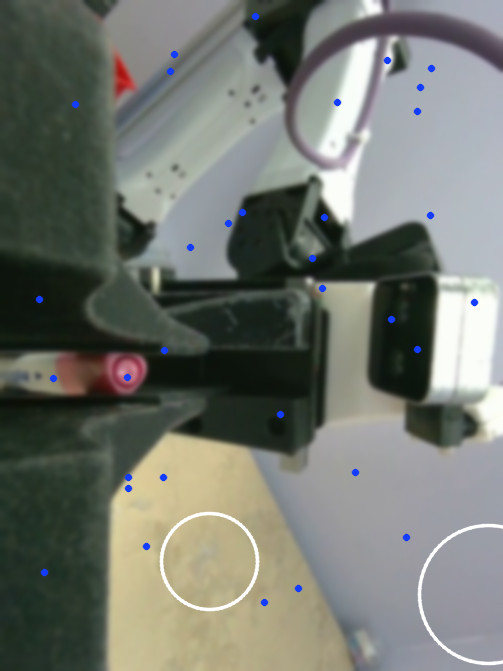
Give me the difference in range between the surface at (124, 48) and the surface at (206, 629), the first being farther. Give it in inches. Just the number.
15.8
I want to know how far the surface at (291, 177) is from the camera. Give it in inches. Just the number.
12.2
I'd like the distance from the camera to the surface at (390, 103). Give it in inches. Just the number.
26.3
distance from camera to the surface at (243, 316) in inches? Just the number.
6.5
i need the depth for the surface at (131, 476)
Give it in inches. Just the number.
19.7
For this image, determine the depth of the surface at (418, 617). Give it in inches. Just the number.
28.8
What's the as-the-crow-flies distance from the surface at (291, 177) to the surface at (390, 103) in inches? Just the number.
17.9
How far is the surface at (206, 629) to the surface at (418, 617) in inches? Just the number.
17.8
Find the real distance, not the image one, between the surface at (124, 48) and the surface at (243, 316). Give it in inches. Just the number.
35.8
